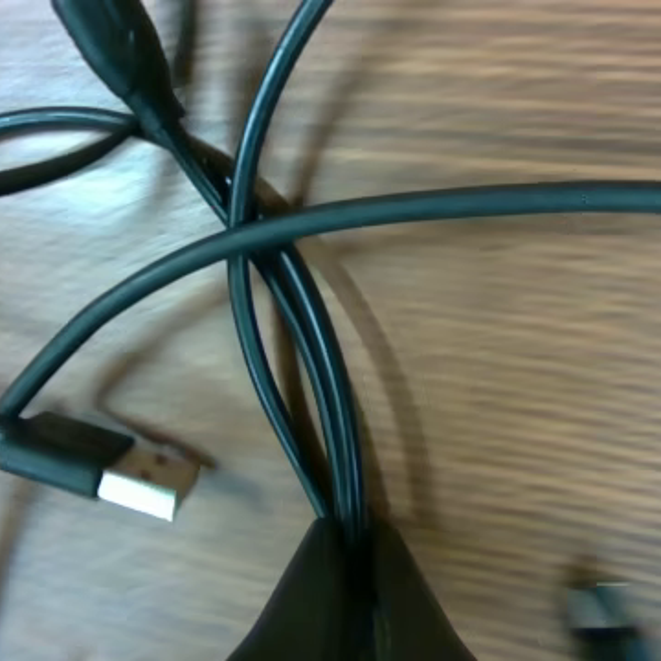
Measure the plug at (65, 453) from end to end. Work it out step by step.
Actual size ≈ 3.3 cm
Endpoints: (0, 433), (188, 491)
Size in the image = √((188 - 0)² + (491 - 433)²) = 197 px
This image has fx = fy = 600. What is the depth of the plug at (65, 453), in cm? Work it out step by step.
Depth = focal length × actual size / size in the image = 600 × 3.3 / 197 = 10.1 cm
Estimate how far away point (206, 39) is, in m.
0.10
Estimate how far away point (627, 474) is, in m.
0.09
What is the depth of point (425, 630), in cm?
6.0
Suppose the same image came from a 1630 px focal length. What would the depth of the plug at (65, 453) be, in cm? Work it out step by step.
Depth = focal length × actual size / size in the image = 1630 × 3.3 / 197 = 27.3 cm
